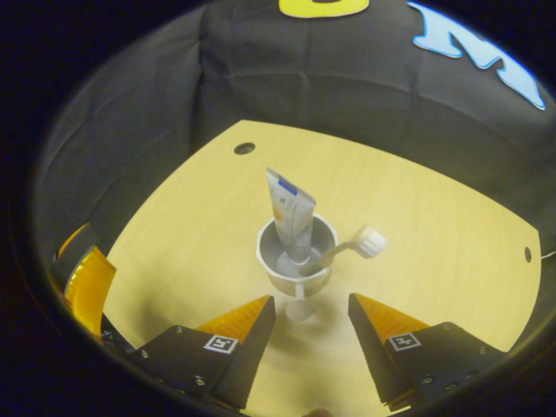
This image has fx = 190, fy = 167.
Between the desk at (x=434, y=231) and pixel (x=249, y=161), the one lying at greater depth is pixel (x=249, y=161).
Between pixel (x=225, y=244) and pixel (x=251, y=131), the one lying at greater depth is pixel (x=251, y=131).
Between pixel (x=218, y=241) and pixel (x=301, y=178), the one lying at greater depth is pixel (x=301, y=178).
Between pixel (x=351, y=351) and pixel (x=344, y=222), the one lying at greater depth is pixel (x=344, y=222).
